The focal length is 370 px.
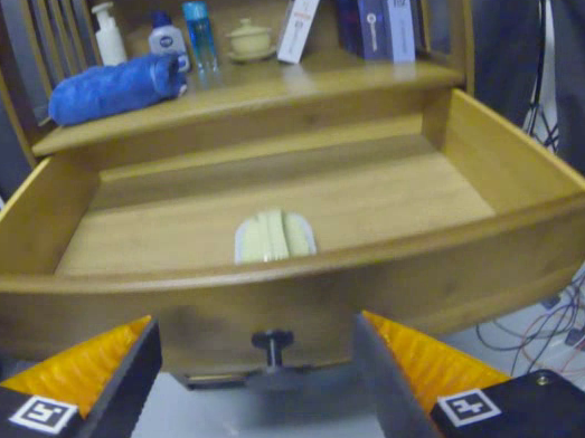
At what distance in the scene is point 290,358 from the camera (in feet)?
0.723

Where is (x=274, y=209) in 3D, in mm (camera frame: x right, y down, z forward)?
(-19, -12, 400)

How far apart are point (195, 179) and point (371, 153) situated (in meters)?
0.237

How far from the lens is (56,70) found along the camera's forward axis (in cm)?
40.6

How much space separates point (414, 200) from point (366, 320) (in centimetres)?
27.3

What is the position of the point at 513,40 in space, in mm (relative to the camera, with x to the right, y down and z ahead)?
(655, -555, 785)

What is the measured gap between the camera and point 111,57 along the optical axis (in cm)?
51.3

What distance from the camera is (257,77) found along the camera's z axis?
1.526 feet

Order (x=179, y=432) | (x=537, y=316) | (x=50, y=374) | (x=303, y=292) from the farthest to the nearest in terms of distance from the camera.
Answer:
(x=537, y=316) > (x=179, y=432) > (x=303, y=292) > (x=50, y=374)

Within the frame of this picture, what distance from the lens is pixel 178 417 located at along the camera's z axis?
483 millimetres

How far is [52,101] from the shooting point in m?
0.367

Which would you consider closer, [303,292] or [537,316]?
[303,292]

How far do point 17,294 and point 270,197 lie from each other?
298mm

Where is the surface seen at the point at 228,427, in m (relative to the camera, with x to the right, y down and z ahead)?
(-0.087, 0.373, 0.473)

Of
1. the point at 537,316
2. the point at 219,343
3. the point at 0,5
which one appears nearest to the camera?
the point at 219,343

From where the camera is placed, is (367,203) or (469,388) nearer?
(469,388)

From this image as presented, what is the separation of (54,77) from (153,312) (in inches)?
17.71

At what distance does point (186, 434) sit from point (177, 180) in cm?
45.0

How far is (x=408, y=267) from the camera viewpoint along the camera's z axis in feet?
0.571

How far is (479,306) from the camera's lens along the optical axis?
21.6cm

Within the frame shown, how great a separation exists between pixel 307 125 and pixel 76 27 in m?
0.441

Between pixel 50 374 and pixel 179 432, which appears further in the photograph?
pixel 179 432

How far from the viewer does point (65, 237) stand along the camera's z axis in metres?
0.374
